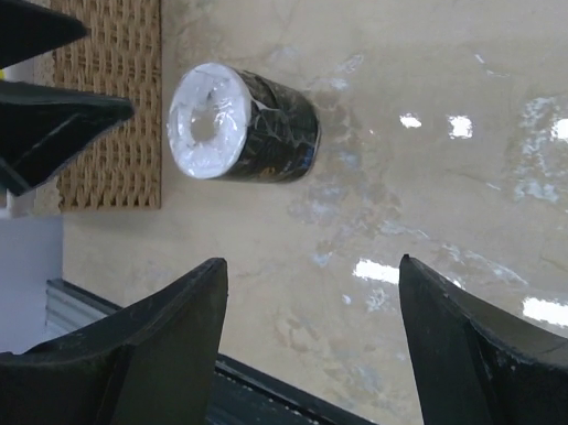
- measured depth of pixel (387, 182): 376 mm
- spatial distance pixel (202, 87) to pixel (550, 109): 269 mm
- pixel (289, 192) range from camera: 448 mm
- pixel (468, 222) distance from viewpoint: 332 mm
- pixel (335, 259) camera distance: 414 mm
